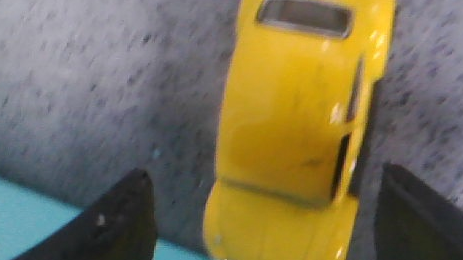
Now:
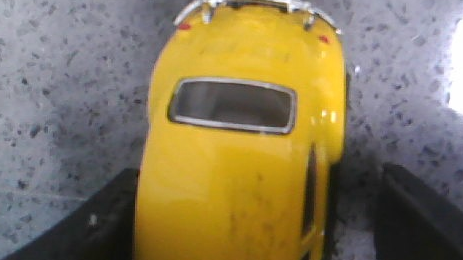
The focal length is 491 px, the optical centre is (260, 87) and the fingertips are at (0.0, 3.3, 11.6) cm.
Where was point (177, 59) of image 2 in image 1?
out of view
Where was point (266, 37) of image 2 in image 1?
out of view
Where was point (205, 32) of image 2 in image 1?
out of view
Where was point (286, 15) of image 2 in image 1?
out of view
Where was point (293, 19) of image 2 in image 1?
out of view
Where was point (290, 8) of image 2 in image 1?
out of view
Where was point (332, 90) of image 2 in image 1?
[382, 16]
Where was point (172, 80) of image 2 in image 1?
out of view
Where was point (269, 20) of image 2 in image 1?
out of view
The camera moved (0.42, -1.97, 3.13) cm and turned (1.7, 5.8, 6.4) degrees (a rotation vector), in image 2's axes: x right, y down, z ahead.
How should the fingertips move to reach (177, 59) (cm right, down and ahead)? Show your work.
In image 1: out of view, so can't triangulate
Depth by eye ≈ 10.0 cm
Right of the camera = (x − centre x) × depth ÷ focal length = (177 − 260) × 10.0 ÷ 491 = -1.7 cm
Down from the camera = (y − centre y) × depth ÷ focal length = (59 − 87) × 10.0 ÷ 491 = -0.6 cm
Offset = (right, down, depth) − fingertips = (-1.7, -0.6, 10.0) − (0.0, 3.3, 11.6) = (-1.7, -3.9, -1.6) cm
Between the fingers? no
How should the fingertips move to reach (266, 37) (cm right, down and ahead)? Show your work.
In image 1: out of view, so can't triangulate
Depth by eye ≈ 9.9 cm
Right of the camera = (x − centre x) × depth ÷ focal length = (266 − 260) × 9.9 ÷ 491 = 0.1 cm
Down from the camera = (y − centre y) × depth ÷ focal length = (37 − 87) × 9.9 ÷ 491 = -1.0 cm
Offset = (right, down, depth) − fingertips = (0.1, -1.0, 9.9) − (0.0, 3.3, 11.6) = (0.1, -4.3, -1.7) cm
Between the fingers? no
